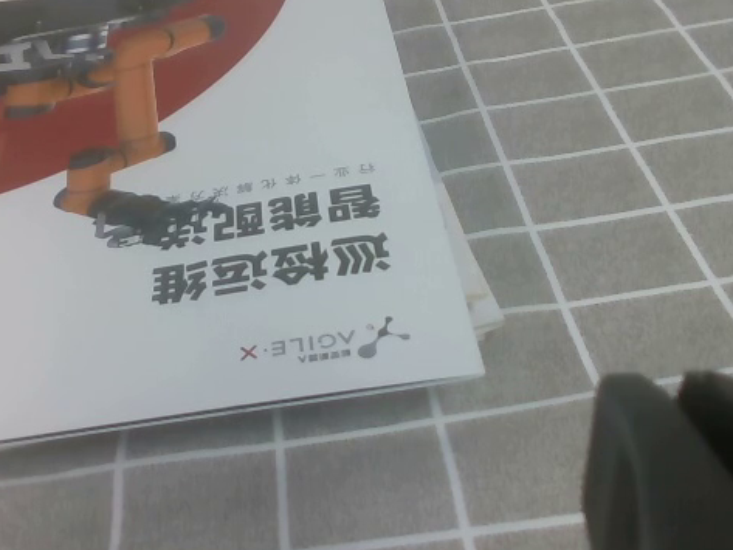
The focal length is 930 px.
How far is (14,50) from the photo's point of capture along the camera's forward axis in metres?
0.424

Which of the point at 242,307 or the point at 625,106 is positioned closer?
the point at 242,307

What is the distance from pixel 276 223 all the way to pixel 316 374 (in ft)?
0.231

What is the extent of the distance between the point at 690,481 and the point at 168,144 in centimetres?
31.4

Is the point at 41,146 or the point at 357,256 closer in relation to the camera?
the point at 357,256

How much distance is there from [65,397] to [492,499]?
12.6cm

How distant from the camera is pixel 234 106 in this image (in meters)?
0.376

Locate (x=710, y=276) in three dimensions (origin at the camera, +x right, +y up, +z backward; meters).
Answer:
(0.112, 0.000, -0.315)

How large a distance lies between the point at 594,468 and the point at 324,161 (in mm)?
238

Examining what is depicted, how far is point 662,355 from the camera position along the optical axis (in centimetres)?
29.2

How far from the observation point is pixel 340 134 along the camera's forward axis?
0.355 m

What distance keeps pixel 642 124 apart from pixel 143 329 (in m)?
0.213

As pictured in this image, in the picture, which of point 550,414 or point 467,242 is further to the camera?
point 467,242

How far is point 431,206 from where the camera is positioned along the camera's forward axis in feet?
1.044

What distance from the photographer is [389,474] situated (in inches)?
10.52

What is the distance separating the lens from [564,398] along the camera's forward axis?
0.283 meters

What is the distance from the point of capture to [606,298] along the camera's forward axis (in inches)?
12.26

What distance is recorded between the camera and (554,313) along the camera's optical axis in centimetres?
30.8

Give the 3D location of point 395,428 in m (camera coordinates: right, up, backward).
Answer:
(0.009, -0.046, -0.279)

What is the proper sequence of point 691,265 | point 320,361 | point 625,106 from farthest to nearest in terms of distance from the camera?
point 625,106 → point 691,265 → point 320,361

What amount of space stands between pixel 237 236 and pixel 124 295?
4.3 centimetres

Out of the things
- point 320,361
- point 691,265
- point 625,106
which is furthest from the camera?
point 625,106

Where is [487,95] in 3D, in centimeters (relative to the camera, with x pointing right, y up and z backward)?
(5.1, 7.7, -40.4)
